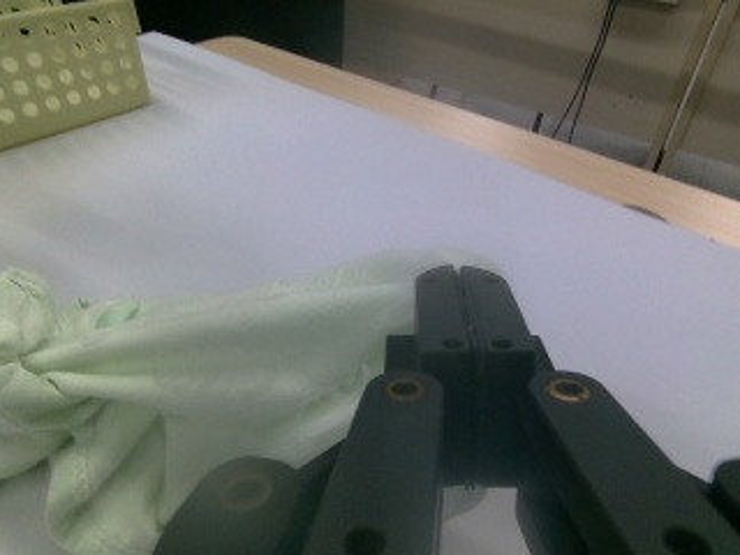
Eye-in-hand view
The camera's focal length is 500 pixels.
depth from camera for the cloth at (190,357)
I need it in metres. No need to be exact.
0.13 m
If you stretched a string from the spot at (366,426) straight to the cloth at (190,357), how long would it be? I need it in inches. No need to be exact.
3 in
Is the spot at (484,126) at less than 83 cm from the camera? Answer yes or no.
Yes
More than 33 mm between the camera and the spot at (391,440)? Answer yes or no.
Yes
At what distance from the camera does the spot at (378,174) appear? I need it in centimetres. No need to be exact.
35 cm
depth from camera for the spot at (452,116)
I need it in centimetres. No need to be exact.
47 cm
